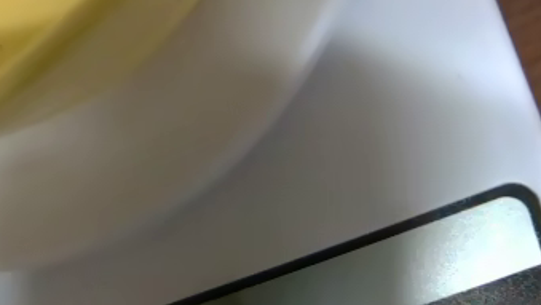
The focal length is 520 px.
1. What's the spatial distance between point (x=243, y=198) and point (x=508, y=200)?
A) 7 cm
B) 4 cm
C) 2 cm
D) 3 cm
B)
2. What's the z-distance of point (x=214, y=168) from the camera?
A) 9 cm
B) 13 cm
A)
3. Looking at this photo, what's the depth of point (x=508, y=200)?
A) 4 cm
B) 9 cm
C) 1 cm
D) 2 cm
B)
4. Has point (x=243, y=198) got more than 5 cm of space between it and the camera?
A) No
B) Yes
B)
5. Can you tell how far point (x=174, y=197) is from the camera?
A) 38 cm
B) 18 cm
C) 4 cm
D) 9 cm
D)
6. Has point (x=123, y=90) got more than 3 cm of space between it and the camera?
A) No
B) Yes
B)
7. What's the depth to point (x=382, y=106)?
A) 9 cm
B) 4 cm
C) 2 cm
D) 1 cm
A)
